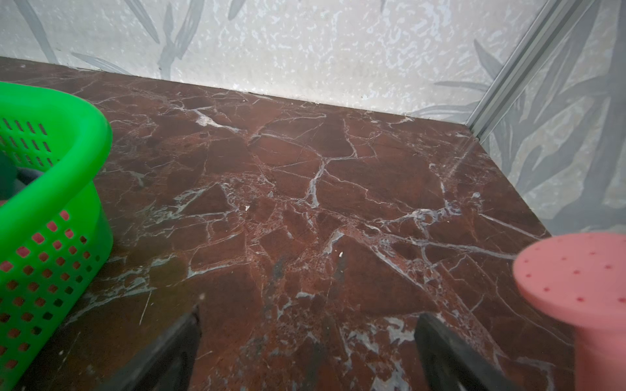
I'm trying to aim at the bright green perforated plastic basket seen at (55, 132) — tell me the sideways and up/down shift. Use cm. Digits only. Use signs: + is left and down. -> (+16.5, -5.8)
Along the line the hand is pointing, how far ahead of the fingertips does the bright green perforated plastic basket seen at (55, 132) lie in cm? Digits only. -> 8.9
